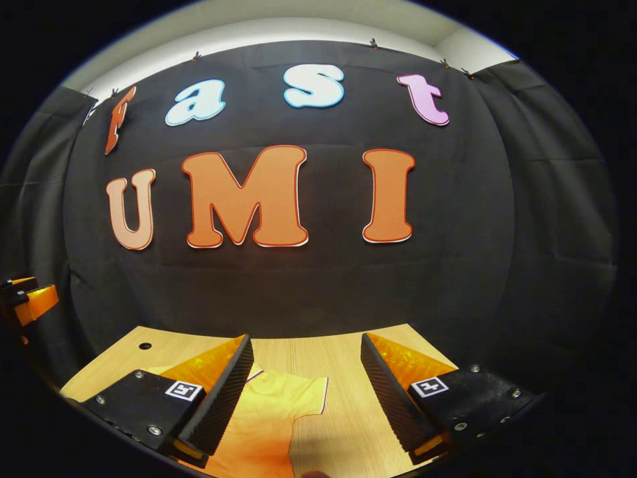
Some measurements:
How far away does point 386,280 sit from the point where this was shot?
It's about 0.660 metres away.
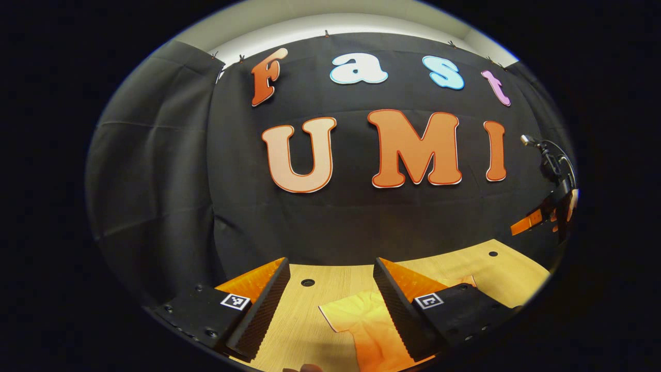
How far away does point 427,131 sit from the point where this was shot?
It's about 0.488 metres away.
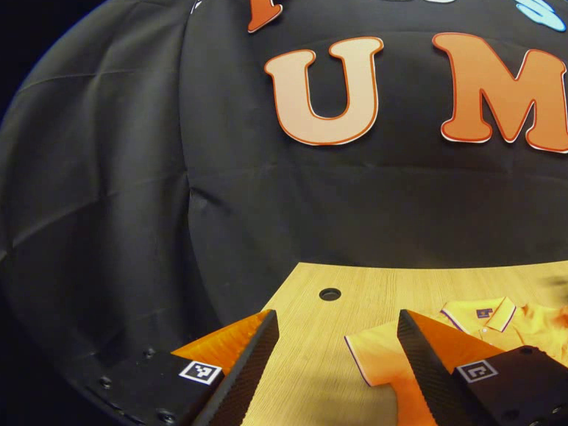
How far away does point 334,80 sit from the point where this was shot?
It's about 0.497 metres away.
